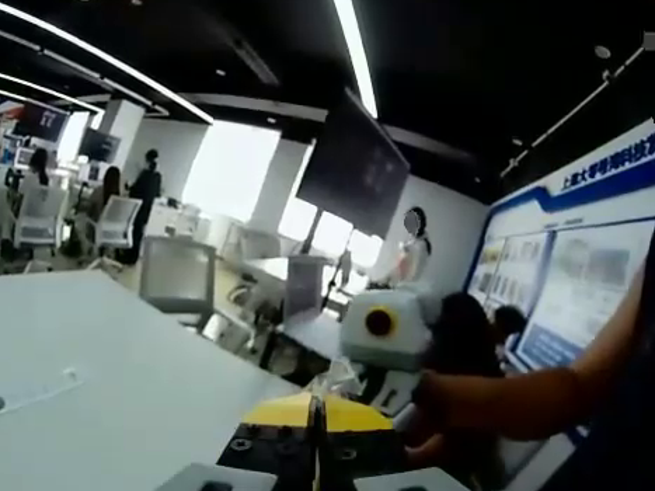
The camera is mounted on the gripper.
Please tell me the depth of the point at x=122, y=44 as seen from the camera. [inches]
About 106.8 in.
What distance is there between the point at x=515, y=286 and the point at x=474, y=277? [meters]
1.360 m or so.
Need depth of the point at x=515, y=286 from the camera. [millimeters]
The depth is 2334 mm.
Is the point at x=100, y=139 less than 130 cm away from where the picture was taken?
Nope
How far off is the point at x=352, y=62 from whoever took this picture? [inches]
Approximately 76.2 in.
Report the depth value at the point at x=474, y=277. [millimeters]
The camera is 3668 mm from the point at x=474, y=277.
